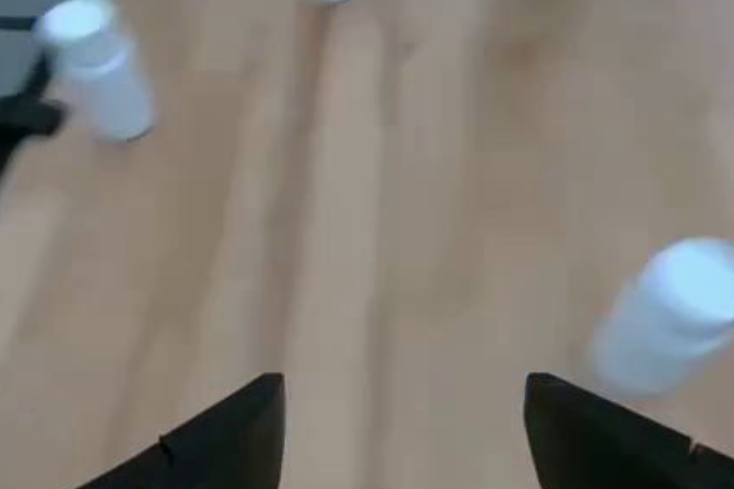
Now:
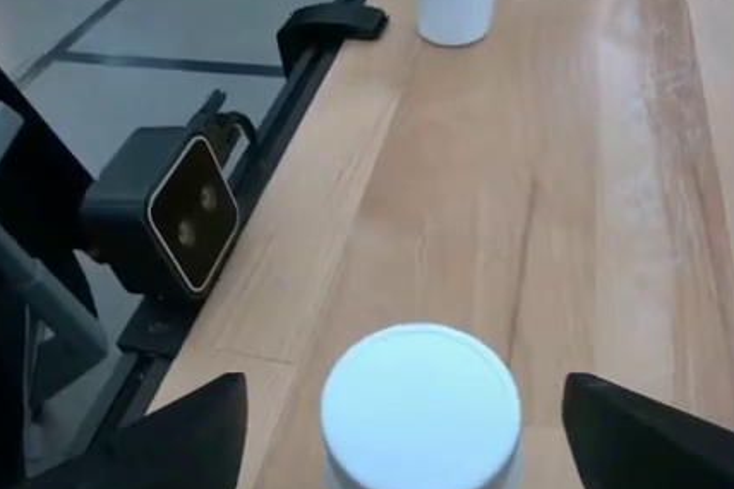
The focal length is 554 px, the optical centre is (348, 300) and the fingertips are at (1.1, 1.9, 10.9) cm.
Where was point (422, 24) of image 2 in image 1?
[90, 122]
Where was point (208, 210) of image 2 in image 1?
out of view
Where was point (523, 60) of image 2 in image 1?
[182, 153]
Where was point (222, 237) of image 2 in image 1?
out of view
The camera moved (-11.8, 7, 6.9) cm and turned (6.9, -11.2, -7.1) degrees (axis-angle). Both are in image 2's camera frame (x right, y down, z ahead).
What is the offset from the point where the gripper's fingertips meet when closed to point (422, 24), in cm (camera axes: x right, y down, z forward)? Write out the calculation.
Same point in image 1: (90, 122)
Lens distortion: small
With the camera's turn undone = (90, 122) rotated by (-6.9, 11.2, 7.1) degrees = (235, 181)
Shift in x = 235 - 422 = -187 px
Pixels from centre = 235 - 348 = -113 px
Depth = (focal length * move right - pixels from centre * move ahead) / shift = (554 * (-11.8) - (-113) * 6.9) / (-187) = (-6537.2 - (-779.7)) / (-187) = -5757.5 / (-187) = 30.8 cm
Right of the camera = (x - centre x) * depth / focal length = (422 - 348) * 30.8 / 554 = 4.1 cm
Down from the camera = (y - centre y) * depth / focal length = (24 - 300) * 30.8 / 554 = -15.3 cm
Offset = (right, down, depth) - fingertips = (4.1, -15.3, 30.8) - (1.1, 1.9, 10.9) = (3.0, -17.2, 19.9) cm
Would the fingertips close on that exact spot? no
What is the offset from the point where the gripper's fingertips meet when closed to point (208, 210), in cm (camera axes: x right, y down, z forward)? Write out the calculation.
Same point in image 1: out of view, so can't triangulate
Estimated depth: about 19.9 cm
Right of the camera = (x - centre x) * depth / focal length = (208 - 348) * 19.9 / 554 = -5.0 cm
Down from the camera = (y - centre y) * depth / focal length = (210 - 300) * 19.9 / 554 = -3.2 cm
Offset = (right, down, depth) - fingertips = (-5.0, -3.2, 19.9) - (1.1, 1.9, 10.9) = (-6.1, -5.1, 9.0) cm
Would the fingertips close on that exact spot? no
